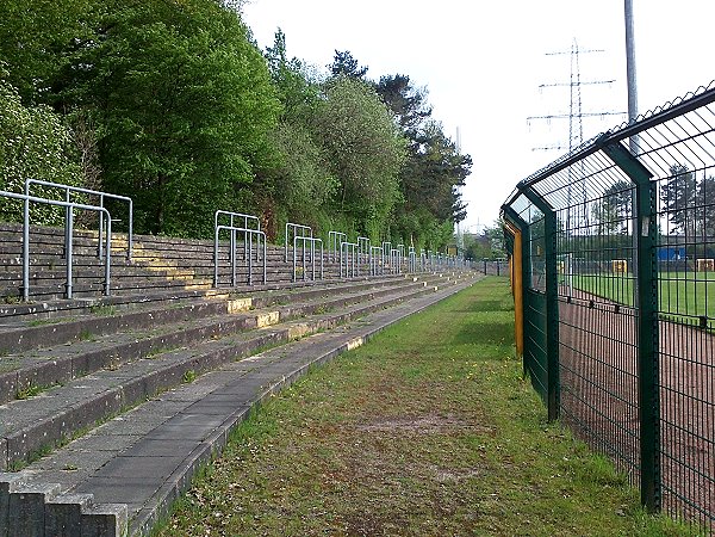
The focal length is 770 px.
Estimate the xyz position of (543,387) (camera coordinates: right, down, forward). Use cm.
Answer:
(166, 105, 688)

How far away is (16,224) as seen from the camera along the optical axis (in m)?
7.69

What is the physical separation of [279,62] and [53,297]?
112 feet

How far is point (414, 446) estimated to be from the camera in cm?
549

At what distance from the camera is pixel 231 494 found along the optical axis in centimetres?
428

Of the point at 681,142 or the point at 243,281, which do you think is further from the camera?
the point at 243,281

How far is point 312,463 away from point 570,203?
8.36 ft

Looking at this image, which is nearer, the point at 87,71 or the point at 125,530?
the point at 125,530

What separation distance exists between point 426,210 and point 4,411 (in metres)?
51.4

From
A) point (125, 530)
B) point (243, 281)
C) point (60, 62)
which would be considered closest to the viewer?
point (125, 530)

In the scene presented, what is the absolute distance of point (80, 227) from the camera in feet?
41.0

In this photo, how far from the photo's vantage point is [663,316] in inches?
146

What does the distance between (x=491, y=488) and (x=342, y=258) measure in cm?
1906

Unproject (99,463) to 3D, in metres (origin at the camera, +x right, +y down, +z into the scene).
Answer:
(-1.42, 1.07, 4.26)

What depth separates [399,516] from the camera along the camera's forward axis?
158 inches

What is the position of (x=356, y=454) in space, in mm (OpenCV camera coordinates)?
(-4, 1260, 5258)

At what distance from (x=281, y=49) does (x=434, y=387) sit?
35213 mm

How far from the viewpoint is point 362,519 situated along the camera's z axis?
3.95 meters

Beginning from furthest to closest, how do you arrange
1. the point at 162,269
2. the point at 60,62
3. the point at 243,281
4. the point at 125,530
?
the point at 60,62 → the point at 243,281 → the point at 162,269 → the point at 125,530

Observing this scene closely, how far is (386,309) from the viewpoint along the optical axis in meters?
19.3

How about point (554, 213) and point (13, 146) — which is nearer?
point (554, 213)

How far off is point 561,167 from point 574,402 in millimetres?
1930

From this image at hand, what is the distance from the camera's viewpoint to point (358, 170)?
118 ft
